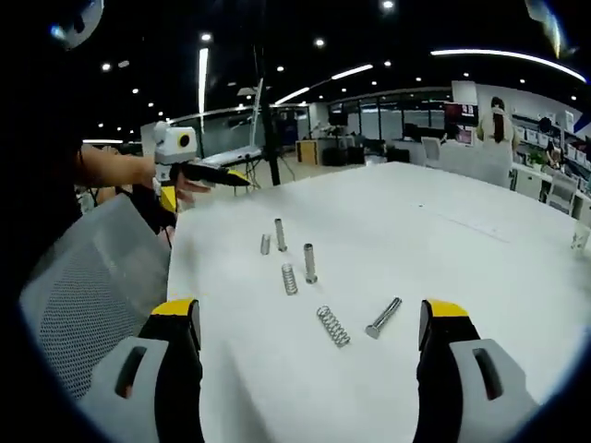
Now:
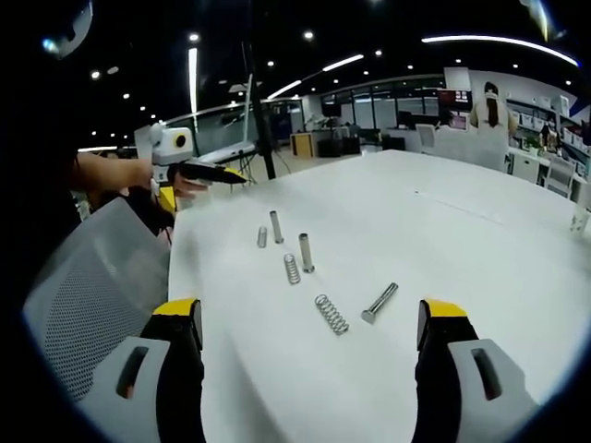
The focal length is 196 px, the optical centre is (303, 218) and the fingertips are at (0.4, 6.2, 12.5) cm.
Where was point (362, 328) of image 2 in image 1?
[365, 342]
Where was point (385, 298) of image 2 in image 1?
[389, 313]
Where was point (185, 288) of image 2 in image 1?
[184, 289]
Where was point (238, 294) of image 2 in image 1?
[238, 302]
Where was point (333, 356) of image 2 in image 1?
[334, 368]
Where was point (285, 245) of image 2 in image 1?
[289, 254]
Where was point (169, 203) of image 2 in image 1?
[170, 203]
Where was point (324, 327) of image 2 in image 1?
[325, 338]
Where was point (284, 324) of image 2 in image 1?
[285, 334]
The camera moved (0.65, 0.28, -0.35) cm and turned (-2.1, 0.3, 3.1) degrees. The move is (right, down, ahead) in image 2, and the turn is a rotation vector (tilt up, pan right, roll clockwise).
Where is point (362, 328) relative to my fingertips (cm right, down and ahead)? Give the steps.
In image 1: (365, 342)
Lens distortion: too large to triangulate
Depth: about 17.1 cm
Right of the camera: about 6.0 cm
Down from the camera: about 11.2 cm
Offset = (right, down, depth) - fingertips = (6.0, 11.2, 17.1) - (0.4, 6.2, 12.5) = (5.6, 5.0, 4.6) cm
Between the fingers? no
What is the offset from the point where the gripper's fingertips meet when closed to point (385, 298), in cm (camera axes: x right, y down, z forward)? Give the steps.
In image 1: (389, 313)
Lens distortion: too large to triangulate
Depth: about 19.5 cm
Right of the camera: about 9.3 cm
Down from the camera: about 9.1 cm
Offset = (right, down, depth) - fingertips = (9.3, 9.1, 19.5) - (0.4, 6.2, 12.5) = (8.9, 2.9, 7.0) cm
Between the fingers? no
